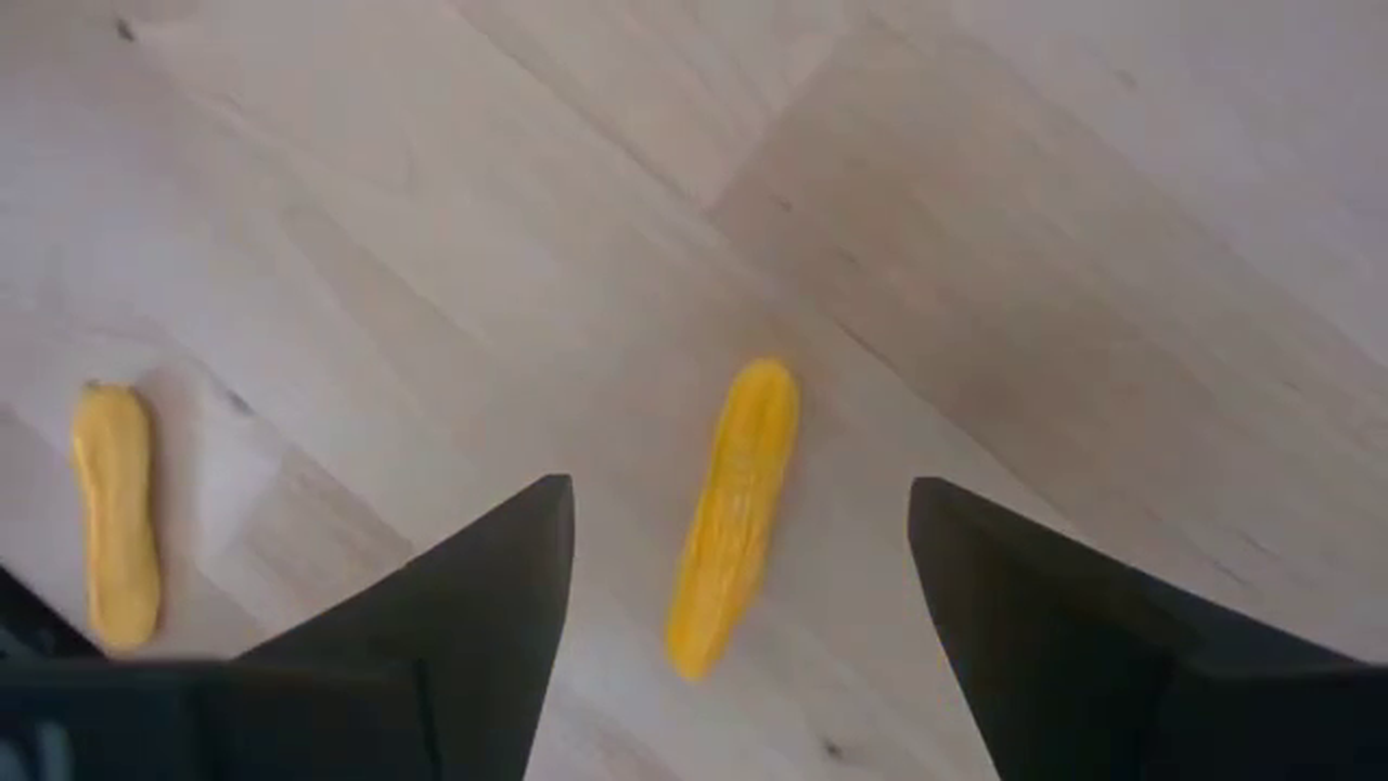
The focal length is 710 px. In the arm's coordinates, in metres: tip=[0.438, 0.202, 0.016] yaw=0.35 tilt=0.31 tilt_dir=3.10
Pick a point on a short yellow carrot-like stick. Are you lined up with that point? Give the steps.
Short yellow carrot-like stick: pixel (734, 521)
Where the gripper would land: (766, 495)
Error right in the image: about -0.005 m
Error up in the image: about -0.006 m
Image right, in the arm's axes = (cos(yaw), sin(yaw)) = (cos(0.35), sin(0.35)) = (0.939, 0.343)
Image up, in the arm's axes = (-sin(yaw), cos(yaw)) = (-0.343, 0.939)
Move = error right * image right + error up * image up = -0.005 * (0.939, 0.343) + (-0.006) * (-0.343, 0.939) = (-0.003, -0.007) m
New position = tip + move = (0.438, 0.202) + (-0.003, -0.007) = (0.435, 0.195) m
Distance to move = sqrt((-0.003)^2 + (-0.007)^2) = 0.008 m
Lined up (within 0.02 m)? 0.008 < 0.02, so yes
